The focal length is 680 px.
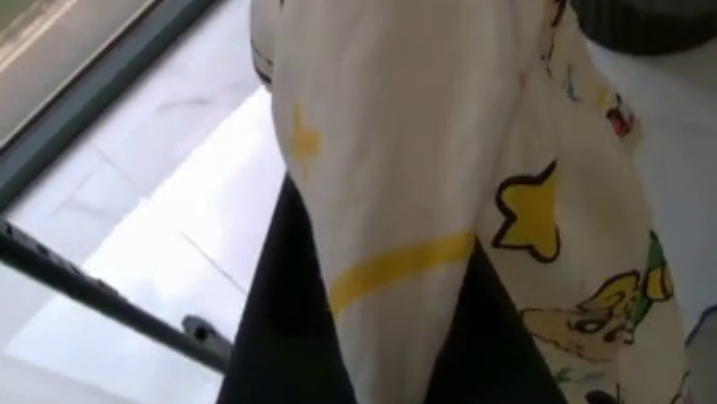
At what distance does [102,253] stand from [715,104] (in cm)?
94.8

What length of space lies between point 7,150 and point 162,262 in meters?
0.387

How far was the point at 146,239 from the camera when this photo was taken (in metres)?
1.056

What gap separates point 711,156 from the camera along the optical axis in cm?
98.3

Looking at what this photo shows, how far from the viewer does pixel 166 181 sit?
1.093 m

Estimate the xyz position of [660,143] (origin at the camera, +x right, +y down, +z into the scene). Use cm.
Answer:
(42.7, -8.5, 100.4)

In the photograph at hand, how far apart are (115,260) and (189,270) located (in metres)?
0.132

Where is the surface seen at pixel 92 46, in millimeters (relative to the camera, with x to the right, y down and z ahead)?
(-492, -286, 1191)

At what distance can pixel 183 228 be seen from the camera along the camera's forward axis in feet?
3.461

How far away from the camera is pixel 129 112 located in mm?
1166

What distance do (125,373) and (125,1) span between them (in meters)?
0.667

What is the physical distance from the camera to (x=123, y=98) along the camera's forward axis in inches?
46.45

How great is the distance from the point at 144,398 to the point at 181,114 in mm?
467

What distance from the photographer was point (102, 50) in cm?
120.2

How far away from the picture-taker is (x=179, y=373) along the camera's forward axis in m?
0.965

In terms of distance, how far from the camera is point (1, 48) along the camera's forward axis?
3.586ft

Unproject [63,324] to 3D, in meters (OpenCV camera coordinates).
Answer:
(-0.456, 0.189, 1.022)
